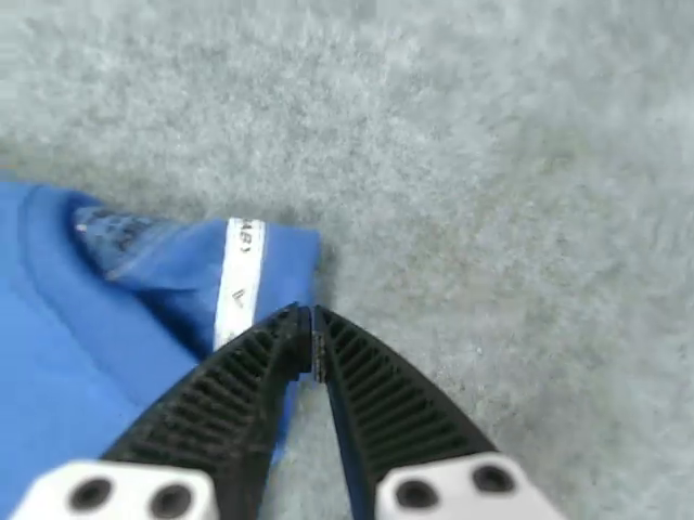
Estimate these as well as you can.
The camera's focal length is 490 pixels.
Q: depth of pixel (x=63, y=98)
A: 13.3 centimetres
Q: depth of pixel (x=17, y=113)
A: 13.2 centimetres
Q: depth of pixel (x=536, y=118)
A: 15.1 centimetres
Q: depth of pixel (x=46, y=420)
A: 14.2 centimetres
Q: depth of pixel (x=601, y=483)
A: 17.5 centimetres
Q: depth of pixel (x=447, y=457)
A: 8.3 centimetres
